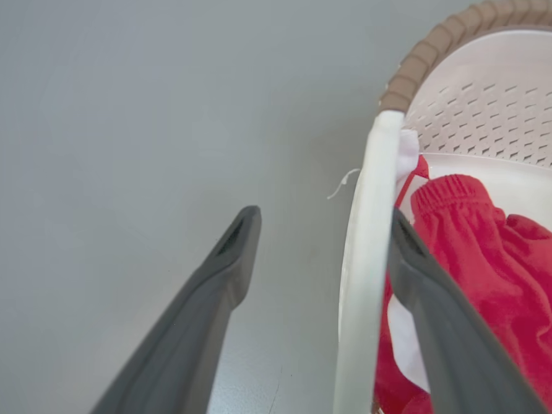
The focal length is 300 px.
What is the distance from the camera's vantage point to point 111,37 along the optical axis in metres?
0.269

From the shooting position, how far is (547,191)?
8.27 inches

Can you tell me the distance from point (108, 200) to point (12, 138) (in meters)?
0.099

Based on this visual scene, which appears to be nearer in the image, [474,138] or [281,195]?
[474,138]

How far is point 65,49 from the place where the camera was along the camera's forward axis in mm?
270

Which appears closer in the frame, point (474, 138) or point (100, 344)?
point (474, 138)

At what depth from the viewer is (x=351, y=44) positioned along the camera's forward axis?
0.258m

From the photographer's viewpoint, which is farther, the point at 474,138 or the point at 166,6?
the point at 166,6

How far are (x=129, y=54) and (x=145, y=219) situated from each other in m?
0.143

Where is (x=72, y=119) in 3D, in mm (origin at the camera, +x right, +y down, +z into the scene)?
(-168, -73, 264)

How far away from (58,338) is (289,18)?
1.061ft

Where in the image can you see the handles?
[366, 233]

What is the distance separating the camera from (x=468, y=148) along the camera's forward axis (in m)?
0.194

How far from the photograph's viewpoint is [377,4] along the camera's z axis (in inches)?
10.25

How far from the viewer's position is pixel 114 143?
0.261 metres

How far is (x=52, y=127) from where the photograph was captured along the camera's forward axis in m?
0.264

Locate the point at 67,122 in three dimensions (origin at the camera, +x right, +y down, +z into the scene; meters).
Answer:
(-0.172, -0.070, 0.264)

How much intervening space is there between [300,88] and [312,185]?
85 millimetres
